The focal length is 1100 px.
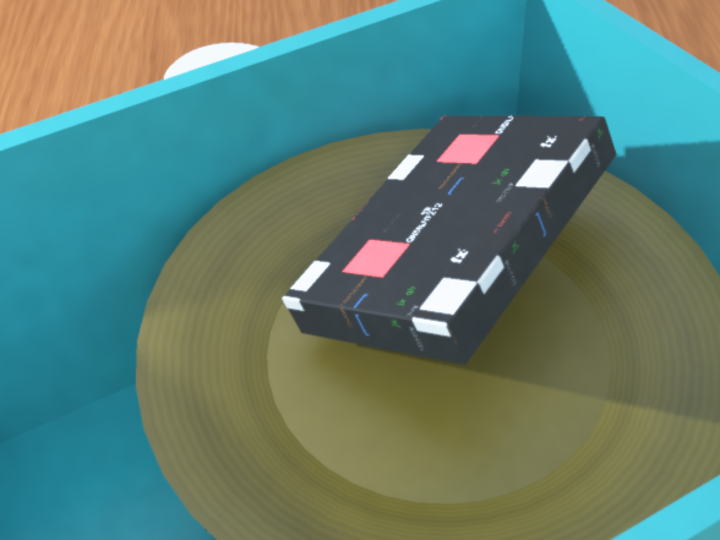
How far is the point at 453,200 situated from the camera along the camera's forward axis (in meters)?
0.456

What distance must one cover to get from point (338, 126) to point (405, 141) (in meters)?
0.040

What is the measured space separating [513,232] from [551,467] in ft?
0.301

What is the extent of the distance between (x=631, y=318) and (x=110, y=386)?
0.270m

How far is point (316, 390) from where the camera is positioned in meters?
0.453

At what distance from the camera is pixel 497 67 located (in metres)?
0.589

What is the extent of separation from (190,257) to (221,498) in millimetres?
121

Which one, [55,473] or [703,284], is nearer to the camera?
[703,284]

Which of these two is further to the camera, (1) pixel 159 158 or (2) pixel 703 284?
(1) pixel 159 158

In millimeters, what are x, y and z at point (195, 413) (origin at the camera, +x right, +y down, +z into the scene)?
(-65, 57, 437)

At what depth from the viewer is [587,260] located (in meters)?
0.490

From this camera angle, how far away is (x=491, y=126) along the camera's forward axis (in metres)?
0.491

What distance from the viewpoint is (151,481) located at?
537 millimetres

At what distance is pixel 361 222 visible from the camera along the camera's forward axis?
1.545 ft

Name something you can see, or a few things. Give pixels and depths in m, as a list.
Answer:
- box (452, 234): 0.437 m
- plate (427, 440): 0.436 m

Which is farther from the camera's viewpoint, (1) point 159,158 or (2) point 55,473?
(2) point 55,473

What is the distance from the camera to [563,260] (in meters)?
0.493

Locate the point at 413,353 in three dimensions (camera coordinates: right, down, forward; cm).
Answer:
(2.0, 3.2, 42.0)
